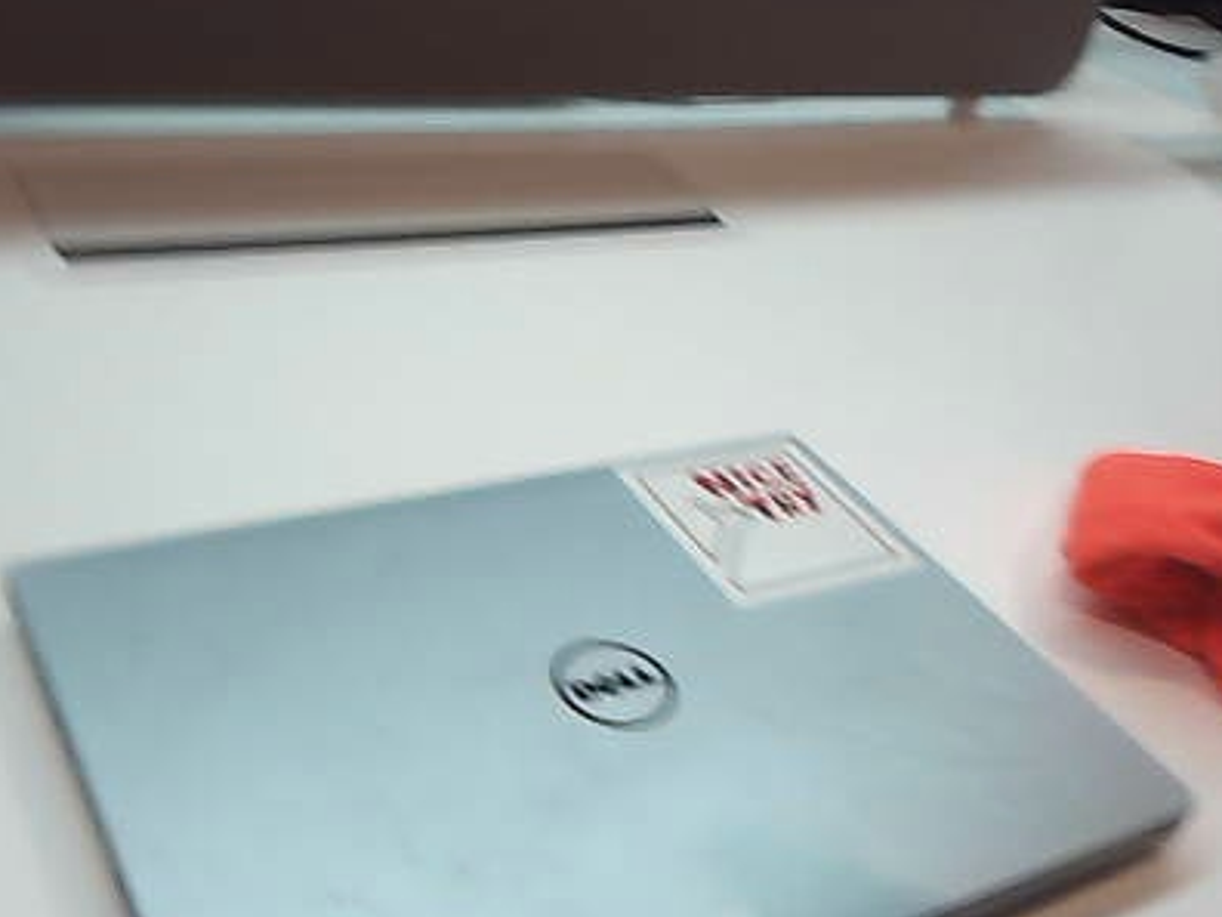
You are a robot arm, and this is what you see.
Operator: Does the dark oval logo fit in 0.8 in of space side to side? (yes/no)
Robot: No.
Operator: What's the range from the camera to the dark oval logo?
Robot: 18.0 in.
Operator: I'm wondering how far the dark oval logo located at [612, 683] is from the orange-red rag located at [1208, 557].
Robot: 9.4 in.
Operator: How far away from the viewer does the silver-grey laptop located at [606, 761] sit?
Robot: 16.9 in.
